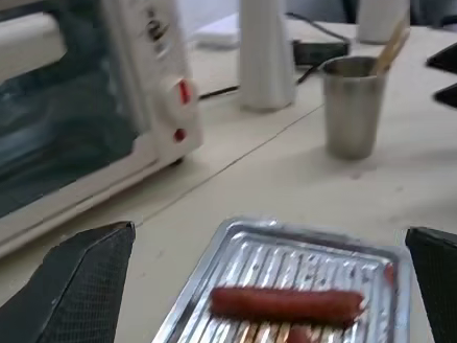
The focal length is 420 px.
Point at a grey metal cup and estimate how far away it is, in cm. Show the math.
Location: (353, 92)
Edge pixels: (325, 109), (381, 105)
Apparent size = √((381 − 325)² + (109 − 105)²) = 56 px
Real size ≈ 5.3 cm
Distance = focal length × real size / apparent size = 420 × 5.3 / 56 = 39.8 cm
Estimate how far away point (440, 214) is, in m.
0.329
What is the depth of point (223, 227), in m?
0.333
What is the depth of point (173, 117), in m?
0.377
